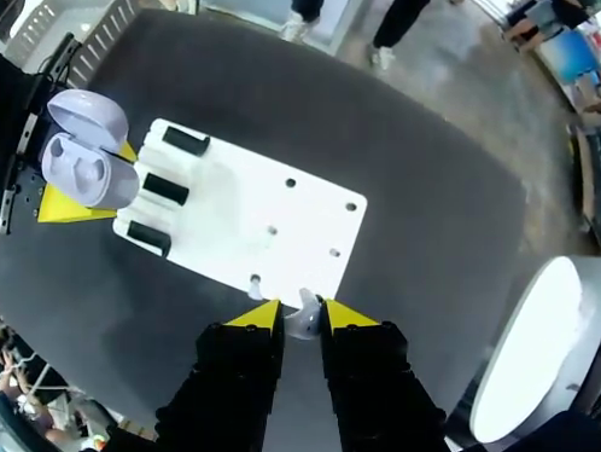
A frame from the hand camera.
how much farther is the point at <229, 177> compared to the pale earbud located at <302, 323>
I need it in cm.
17.3 cm

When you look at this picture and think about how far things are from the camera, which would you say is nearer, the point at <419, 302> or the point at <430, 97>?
the point at <419, 302>

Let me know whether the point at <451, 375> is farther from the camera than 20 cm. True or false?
true

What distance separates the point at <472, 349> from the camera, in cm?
34.1 cm

